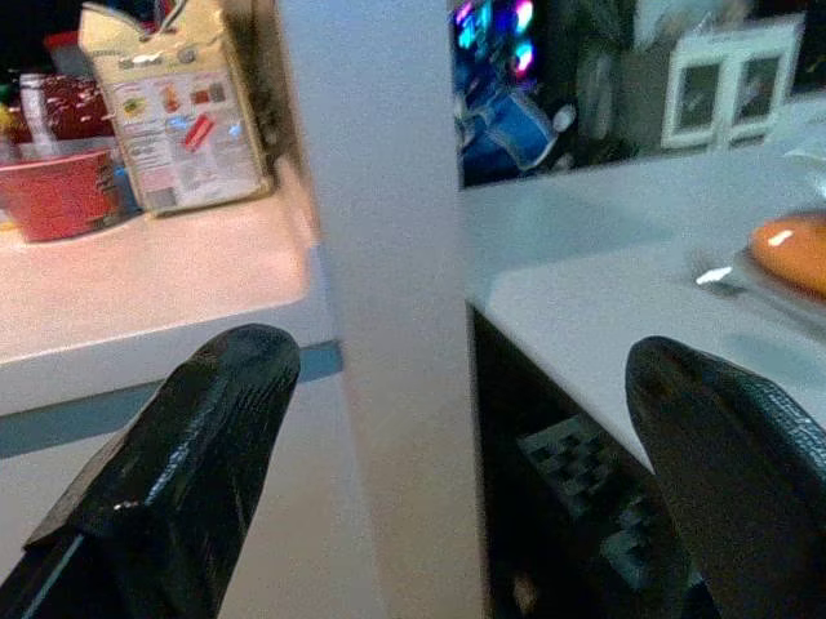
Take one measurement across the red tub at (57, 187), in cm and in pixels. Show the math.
Physical size ≈ 7.9 cm
Opposite edges: (53, 158), (65, 237)
Size in the image = sqrt((65 - 53)^2 + (237 - 158)^2) = 80 px
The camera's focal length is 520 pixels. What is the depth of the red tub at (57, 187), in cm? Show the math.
Depth = focal length * physical size / size in the image = 520 * 7.9 / 80 = 51.4 cm
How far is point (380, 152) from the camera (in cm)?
30.0
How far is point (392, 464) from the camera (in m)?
0.408
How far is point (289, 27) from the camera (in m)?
0.261
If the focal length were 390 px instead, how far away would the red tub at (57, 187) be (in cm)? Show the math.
Depth = focal length * physical size / size in the image = 390 * 7.9 / 80 = 38.5 cm
